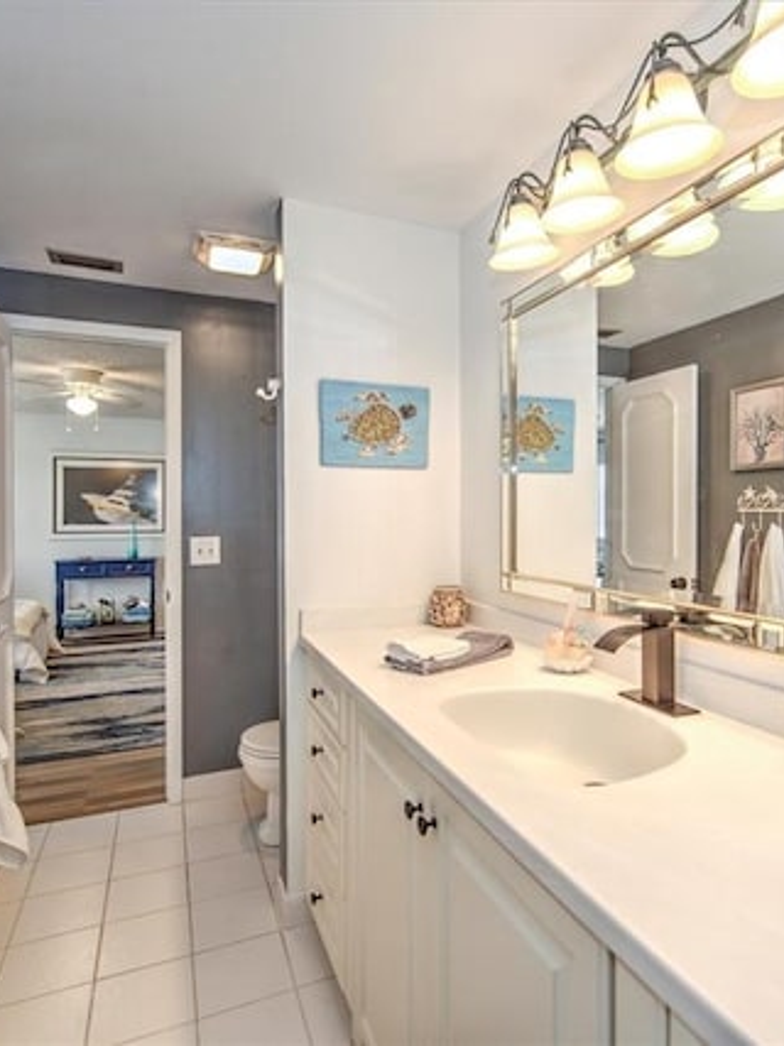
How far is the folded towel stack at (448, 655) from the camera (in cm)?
155.3
